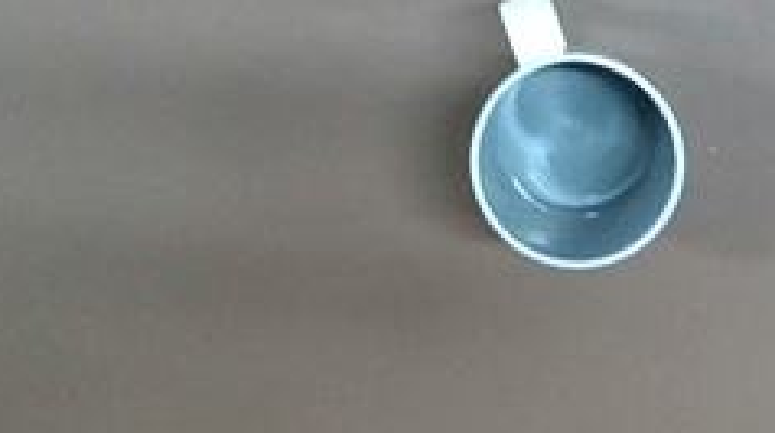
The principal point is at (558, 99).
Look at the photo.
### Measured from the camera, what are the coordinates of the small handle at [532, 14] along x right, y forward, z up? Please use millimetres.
(-12, 568, 38)

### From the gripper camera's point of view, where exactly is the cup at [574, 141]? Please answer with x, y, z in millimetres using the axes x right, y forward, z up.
(7, 570, -19)

